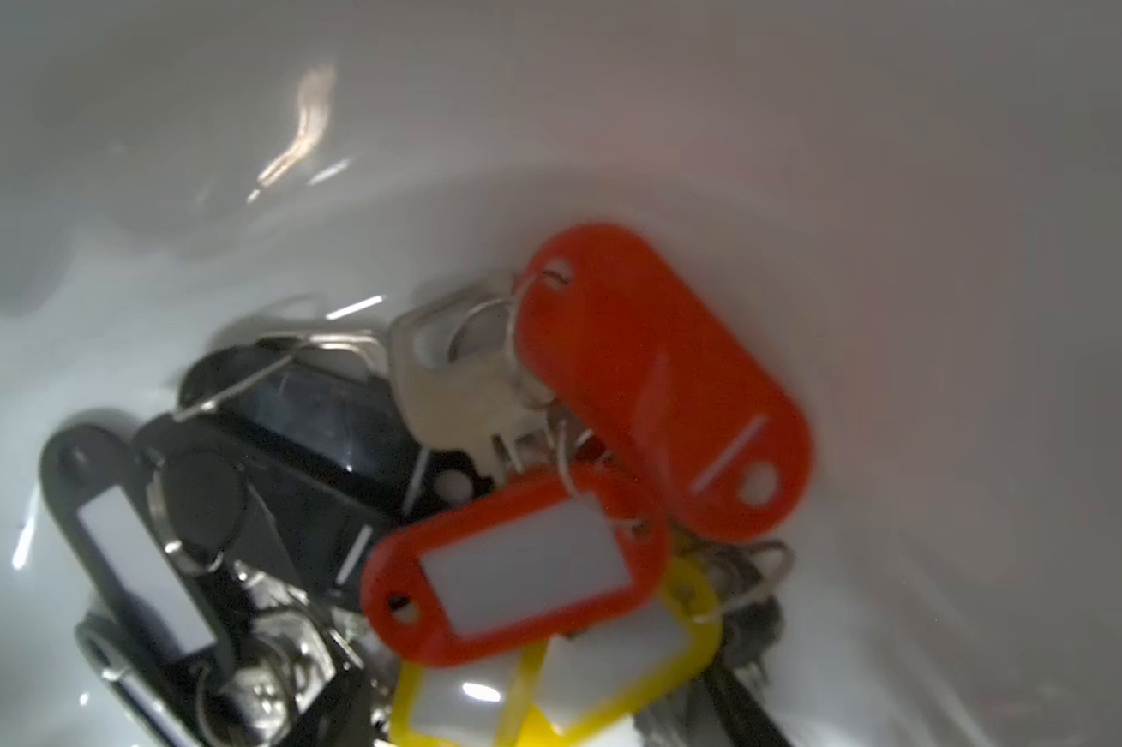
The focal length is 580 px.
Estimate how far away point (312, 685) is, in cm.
9.7
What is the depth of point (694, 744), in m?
0.092
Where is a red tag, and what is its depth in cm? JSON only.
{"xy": [507, 572], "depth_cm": 7.6}
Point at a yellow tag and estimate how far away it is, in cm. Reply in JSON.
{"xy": [610, 669], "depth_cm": 8.2}
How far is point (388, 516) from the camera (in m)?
0.084
